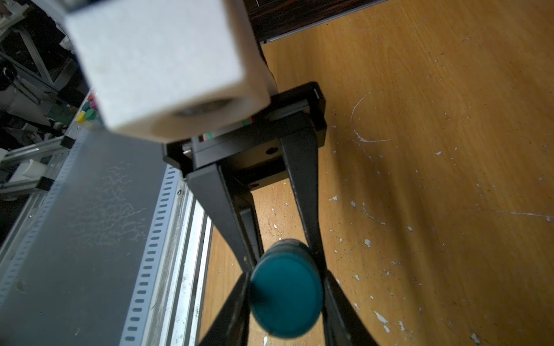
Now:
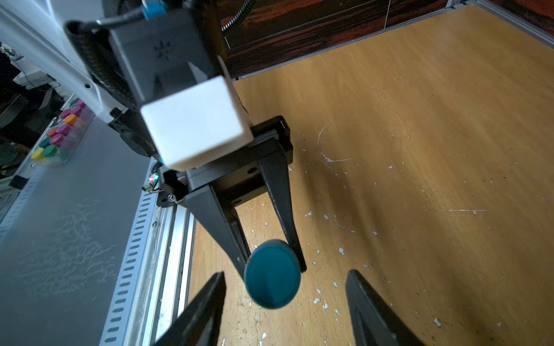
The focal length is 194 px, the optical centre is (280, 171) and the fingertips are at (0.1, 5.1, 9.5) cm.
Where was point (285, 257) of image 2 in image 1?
[303, 272]
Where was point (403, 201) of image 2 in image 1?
[450, 195]
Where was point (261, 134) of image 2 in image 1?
[287, 105]
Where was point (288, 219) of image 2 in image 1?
[311, 219]
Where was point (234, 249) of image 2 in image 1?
[241, 247]
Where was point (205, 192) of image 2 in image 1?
[211, 172]
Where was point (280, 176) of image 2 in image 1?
[307, 162]
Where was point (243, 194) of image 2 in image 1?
[260, 178]
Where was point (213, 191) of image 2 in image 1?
[221, 173]
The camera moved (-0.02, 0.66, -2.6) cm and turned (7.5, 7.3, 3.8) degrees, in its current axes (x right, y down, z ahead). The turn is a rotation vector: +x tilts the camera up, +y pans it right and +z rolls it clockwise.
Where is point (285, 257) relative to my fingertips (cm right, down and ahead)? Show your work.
Same point in image 1: (303, 272)
Lens distortion: small
Without the rotation = (303, 272) rotated by (-7.5, -7.3, -3.8) degrees = (287, 305)
Shift in y = 305 - 257 = 48 px
Pixels from centre = 305 - 171 = 134 px
Depth = (focal length * move down - pixels from centre * move ahead) / shift = (194 * 0.66 - 134 * (-2.6)) / 48 = (128.04 - (-348.4)) / 48 = 476.44 / 48 = 9.9 cm
Right of the camera ~ 0.3 cm
Down from the camera ~ 4.1 cm
From the fingertips = (right, down, depth) - fingertips = (0.3, 4.1, 9.9) - (0.1, 5.1, 9.5) = (0.2, -1.0, 0.4) cm
Would closing now pinch that exact spot? maybe
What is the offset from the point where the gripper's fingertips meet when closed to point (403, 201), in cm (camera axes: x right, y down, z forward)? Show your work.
Same point in image 1: (450, 195)
Lens distortion: small
Without the rotation = (450, 195) rotated by (-7.5, -7.3, -3.8) degrees = (415, 208)
Shift in x = 415 - 403 = 12 px
Pixels from centre = 415 - 280 = 135 px
Depth = (focal length * move right - pixels from centre * move ahead) / shift = (194 * (-0.02) - 135 * (-2.6)) / 12 = (-3.88 - (-351)) / 12 = 347.12 / 12 = 28.9 cm
Right of the camera ~ 18.3 cm
Down from the camera ~ 4.1 cm
From the fingertips = (right, down, depth) - fingertips = (18.3, 4.1, 28.9) - (0.1, 5.1, 9.5) = (18.2, -1.0, 19.4) cm
Would closing now pinch that exact spot? no
